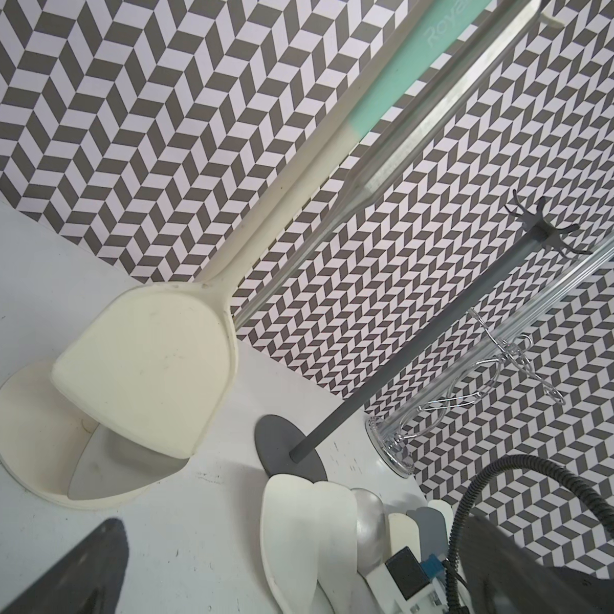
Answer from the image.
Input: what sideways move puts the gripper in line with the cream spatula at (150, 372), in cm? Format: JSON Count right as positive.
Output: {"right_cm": -7.9}
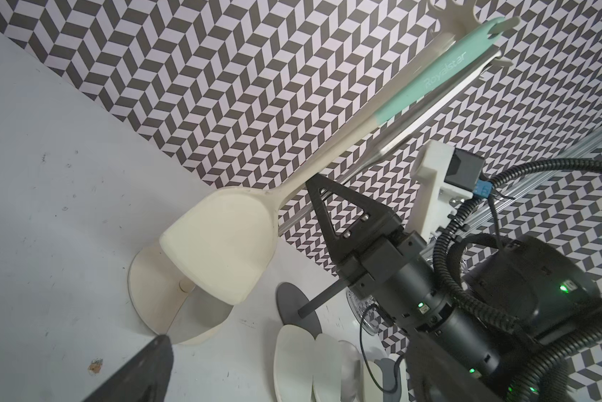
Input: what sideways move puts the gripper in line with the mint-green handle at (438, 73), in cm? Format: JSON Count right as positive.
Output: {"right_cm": 11.9}
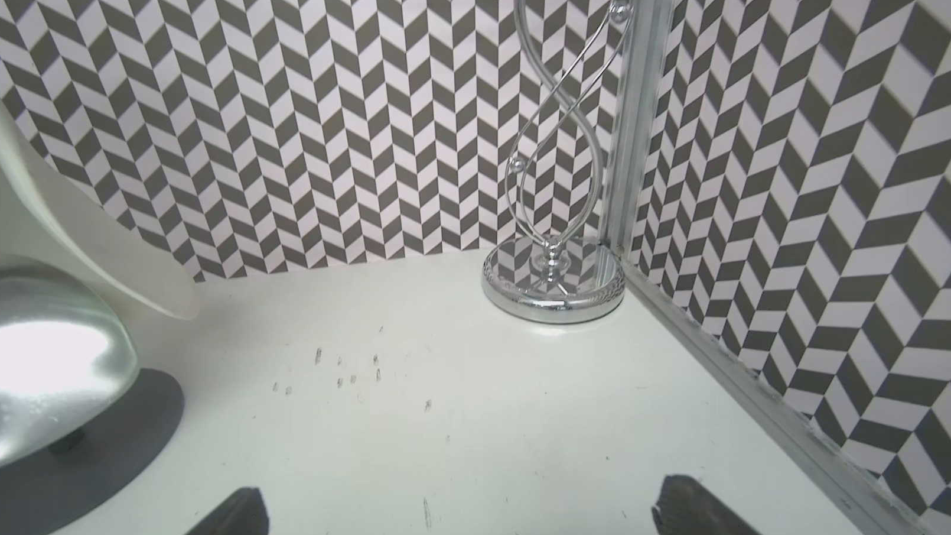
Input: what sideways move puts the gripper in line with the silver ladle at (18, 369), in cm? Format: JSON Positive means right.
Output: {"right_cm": -21.7}
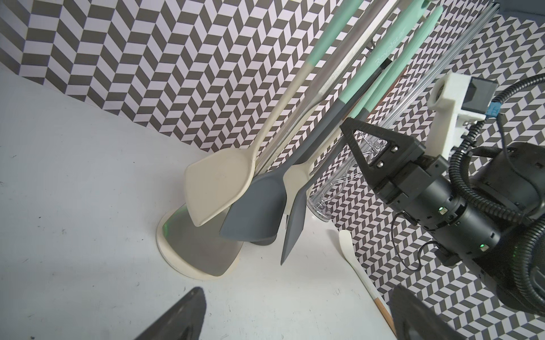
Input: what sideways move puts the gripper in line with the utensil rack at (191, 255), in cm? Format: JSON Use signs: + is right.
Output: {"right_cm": -13.7}
